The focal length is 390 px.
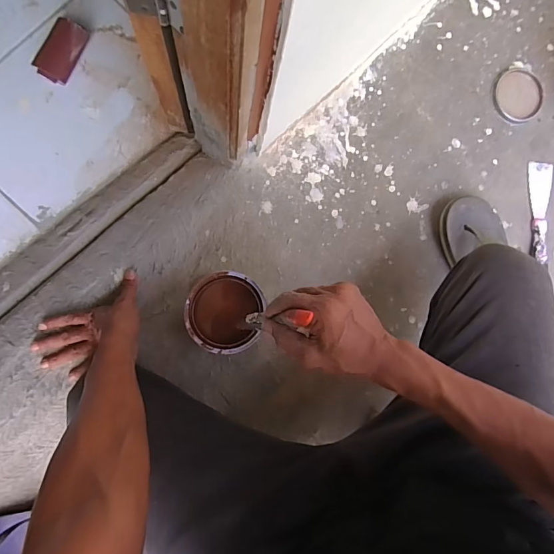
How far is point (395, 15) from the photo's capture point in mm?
647

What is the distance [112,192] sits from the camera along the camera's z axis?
0.696m

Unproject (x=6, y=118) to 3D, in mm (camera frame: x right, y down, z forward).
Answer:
(-488, -285, 699)

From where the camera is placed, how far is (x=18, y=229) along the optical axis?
70.4 centimetres

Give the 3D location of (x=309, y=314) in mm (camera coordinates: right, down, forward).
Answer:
(29, 33, 342)

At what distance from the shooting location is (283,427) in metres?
0.638

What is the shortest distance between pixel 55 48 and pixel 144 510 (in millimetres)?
756

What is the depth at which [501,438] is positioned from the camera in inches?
13.06

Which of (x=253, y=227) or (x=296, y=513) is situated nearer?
(x=296, y=513)

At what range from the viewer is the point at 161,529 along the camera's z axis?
0.402 m

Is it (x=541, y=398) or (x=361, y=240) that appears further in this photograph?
(x=361, y=240)

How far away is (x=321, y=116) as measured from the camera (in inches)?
25.18

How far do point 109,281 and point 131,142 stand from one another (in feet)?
0.992

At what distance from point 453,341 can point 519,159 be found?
0.426 m

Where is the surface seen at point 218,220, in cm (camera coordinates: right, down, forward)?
(-9.3, -8.9, 61.2)

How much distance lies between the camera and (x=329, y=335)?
34.8 centimetres

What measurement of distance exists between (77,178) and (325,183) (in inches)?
18.13

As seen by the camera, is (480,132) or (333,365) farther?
(480,132)

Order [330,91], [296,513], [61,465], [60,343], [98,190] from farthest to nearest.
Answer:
[98,190] > [330,91] > [60,343] > [296,513] > [61,465]

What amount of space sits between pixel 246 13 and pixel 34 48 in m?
0.626

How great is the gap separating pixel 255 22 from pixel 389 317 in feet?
1.635

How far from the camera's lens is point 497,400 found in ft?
1.129

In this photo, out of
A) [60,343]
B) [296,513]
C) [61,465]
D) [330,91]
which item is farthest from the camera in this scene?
[330,91]
